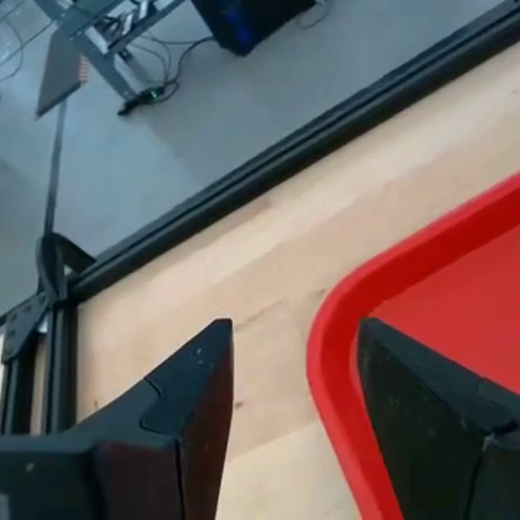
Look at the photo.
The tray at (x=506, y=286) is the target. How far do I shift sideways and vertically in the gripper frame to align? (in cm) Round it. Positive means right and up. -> [+14, -5]
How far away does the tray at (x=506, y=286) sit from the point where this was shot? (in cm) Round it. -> 28
